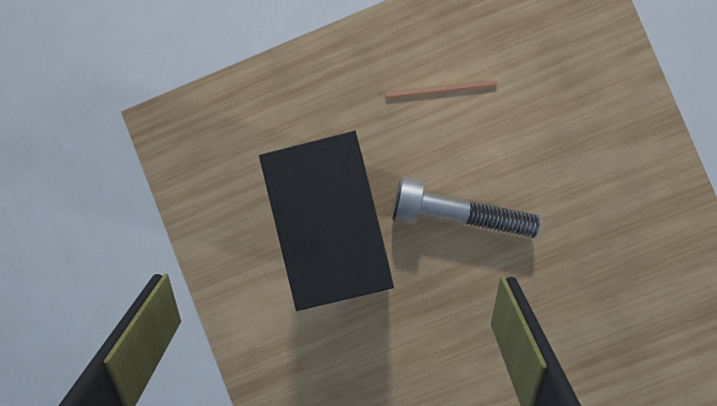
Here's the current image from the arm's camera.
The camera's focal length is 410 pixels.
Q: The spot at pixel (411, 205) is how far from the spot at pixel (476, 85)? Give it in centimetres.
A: Approximately 9.7cm.
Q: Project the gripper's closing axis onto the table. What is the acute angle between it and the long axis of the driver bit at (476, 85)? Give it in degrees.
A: Approximately 6 deg.
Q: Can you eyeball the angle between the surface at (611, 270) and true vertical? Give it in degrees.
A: Approximately 90 deg.
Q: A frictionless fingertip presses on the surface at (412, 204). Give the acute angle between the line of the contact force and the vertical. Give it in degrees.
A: Approximately 8 deg.
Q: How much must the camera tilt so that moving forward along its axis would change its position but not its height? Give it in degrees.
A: Approximately 87 deg.
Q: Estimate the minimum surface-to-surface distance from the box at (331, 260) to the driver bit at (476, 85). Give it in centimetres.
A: Approximately 4.4cm.
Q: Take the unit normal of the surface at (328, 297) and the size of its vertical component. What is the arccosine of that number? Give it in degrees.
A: Approximately 1 deg.
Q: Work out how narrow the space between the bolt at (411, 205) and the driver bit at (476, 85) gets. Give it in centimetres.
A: Approximately 5.6cm.
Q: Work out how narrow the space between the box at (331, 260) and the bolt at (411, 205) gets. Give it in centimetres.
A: Approximately 0.9cm.
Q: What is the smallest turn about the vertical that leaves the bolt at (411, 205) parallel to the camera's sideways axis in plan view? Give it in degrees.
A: Approximately 12 deg.
